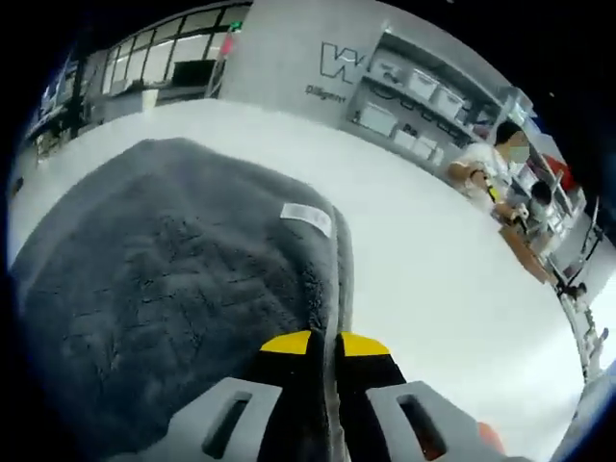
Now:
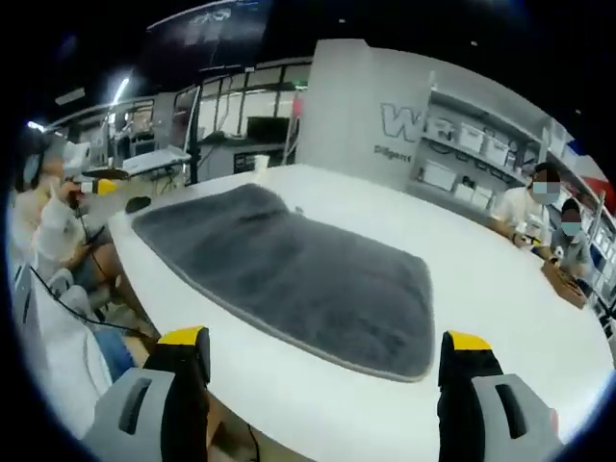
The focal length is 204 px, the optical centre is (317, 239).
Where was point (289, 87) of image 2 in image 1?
[225, 29]
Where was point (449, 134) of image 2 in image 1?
[396, 77]
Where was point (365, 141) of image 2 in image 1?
[297, 80]
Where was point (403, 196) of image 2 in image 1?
[329, 128]
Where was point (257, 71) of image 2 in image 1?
[194, 15]
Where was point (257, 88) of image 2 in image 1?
[192, 34]
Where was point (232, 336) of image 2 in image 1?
out of view
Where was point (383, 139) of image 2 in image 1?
[318, 78]
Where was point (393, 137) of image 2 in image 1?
[330, 77]
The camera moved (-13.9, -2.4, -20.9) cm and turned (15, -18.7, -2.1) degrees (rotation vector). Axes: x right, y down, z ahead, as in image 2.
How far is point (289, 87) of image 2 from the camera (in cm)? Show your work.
In image 1: (225, 29)
Lens distortion: too large to triangulate
Depth ~ 294.0 cm
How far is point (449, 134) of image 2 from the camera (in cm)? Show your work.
In image 1: (396, 77)
Lens distortion: too large to triangulate
Depth ~ 162.0 cm
